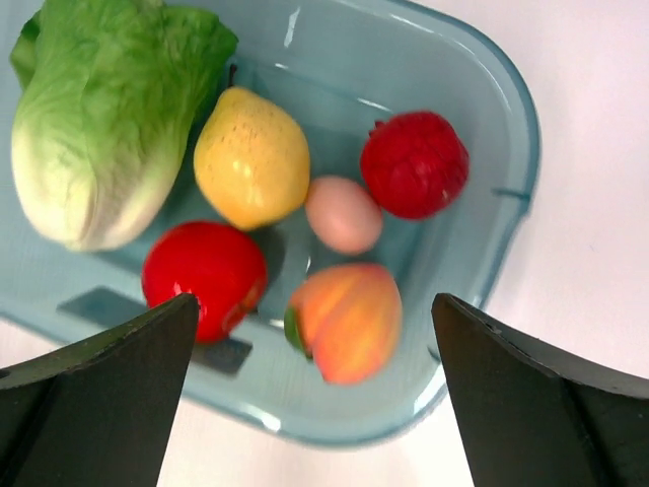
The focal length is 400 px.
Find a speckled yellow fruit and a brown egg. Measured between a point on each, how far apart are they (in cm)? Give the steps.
Speckled yellow fruit: pixel (250, 154), depth ≈ 23.2 cm
Brown egg: pixel (346, 218), depth ≈ 25.5 cm
Difference across the image ≈ 6.7 cm
Depth difference = 25.5 - 23.2 = 2.3 cm
Total distance = √(difference across the image² + depth difference²) = √(6.7² + 2.3²) = 7.1 cm
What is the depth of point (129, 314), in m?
0.273
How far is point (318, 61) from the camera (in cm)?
27.9
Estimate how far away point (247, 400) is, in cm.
23.4
